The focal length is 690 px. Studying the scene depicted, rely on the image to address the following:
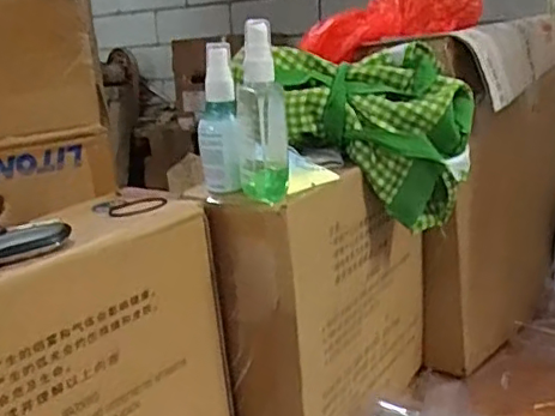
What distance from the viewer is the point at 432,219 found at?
0.66 m

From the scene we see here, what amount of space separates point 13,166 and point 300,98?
28.6cm

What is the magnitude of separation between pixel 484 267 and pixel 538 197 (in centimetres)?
16.6

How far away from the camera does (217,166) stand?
569 mm

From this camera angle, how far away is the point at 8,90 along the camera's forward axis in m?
0.67

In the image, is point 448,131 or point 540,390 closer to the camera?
point 448,131

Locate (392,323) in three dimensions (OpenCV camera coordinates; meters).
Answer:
(0.120, 0.120, 0.726)

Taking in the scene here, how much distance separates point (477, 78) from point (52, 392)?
524 millimetres

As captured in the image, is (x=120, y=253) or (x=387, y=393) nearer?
(x=120, y=253)

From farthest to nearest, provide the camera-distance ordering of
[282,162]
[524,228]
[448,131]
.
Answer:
[524,228] > [448,131] > [282,162]

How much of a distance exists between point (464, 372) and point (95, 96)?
0.52m

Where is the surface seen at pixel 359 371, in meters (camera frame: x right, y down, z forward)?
(0.078, 0.157, 0.668)

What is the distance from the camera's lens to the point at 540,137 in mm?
910

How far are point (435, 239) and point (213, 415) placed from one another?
0.34 metres

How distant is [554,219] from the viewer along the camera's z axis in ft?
3.14

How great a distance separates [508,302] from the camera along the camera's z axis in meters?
0.87

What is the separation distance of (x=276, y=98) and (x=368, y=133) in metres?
0.13

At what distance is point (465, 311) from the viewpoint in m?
0.80

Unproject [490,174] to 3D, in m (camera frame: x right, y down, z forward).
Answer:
(0.240, -0.038, 0.786)

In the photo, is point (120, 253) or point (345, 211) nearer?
point (120, 253)

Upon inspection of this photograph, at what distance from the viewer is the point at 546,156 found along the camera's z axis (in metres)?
0.93

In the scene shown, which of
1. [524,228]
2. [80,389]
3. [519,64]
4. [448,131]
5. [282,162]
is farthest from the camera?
[524,228]

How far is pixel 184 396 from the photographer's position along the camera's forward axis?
548 mm
